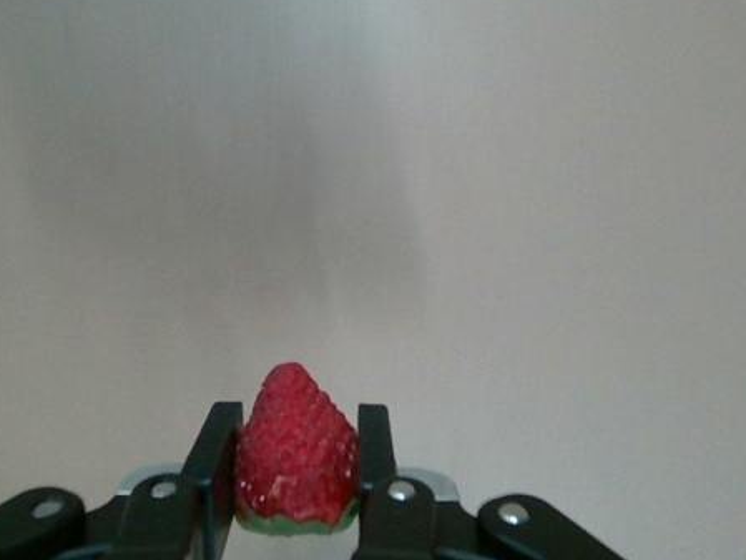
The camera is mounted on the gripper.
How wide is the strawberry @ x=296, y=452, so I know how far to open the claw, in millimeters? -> 26 millimeters.
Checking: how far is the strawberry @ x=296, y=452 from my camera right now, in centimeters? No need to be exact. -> 13 centimeters.
